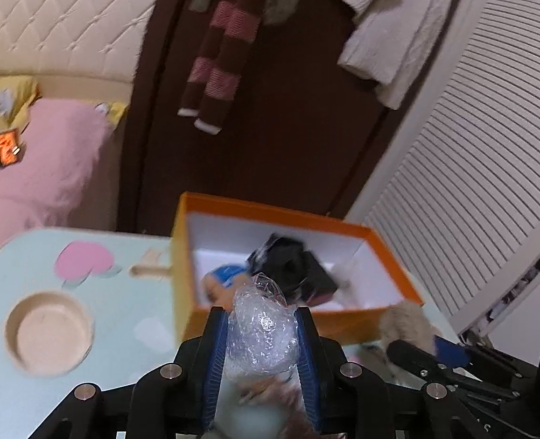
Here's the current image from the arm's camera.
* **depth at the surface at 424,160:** 79.0 cm
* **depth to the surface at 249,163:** 88.1 cm
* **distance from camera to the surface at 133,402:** 5.5 cm
